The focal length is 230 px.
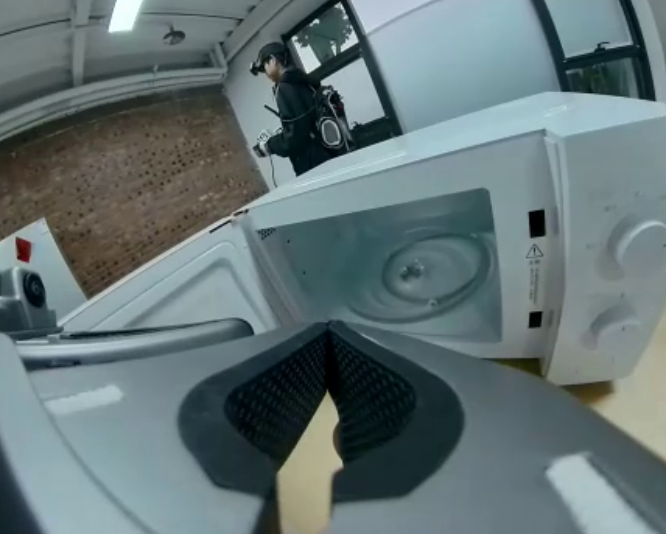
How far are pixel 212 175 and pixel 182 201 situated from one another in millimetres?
493

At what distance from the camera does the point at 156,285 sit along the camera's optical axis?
0.748 ft

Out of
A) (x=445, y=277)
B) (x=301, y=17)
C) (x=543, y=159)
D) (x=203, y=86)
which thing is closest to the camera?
(x=543, y=159)

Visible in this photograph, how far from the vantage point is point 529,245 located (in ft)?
0.497

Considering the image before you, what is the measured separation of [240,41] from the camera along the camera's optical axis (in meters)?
1.853

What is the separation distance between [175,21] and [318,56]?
1.581 meters

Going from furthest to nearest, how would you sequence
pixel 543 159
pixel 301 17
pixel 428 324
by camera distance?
pixel 301 17
pixel 428 324
pixel 543 159

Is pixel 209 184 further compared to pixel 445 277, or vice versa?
pixel 209 184

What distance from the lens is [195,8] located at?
1.159 metres

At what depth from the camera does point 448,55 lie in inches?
55.61

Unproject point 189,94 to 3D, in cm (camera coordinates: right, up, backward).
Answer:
(-180.2, 201.3, -209.9)

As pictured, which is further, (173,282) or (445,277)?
(445,277)

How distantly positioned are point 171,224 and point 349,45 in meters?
2.720

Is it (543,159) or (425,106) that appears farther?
(425,106)

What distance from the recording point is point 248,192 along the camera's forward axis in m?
2.887

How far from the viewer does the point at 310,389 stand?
100mm

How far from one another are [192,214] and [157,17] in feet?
6.687

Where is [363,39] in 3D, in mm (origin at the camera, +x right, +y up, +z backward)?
(315, 2208, -1638)

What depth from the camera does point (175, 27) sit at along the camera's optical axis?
4.115 ft

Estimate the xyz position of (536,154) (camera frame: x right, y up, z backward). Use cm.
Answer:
(13.3, 6.5, -11.3)

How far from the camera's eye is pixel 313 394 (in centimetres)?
10.3

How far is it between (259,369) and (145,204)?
9.136ft

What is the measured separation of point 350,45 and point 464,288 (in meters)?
2.693
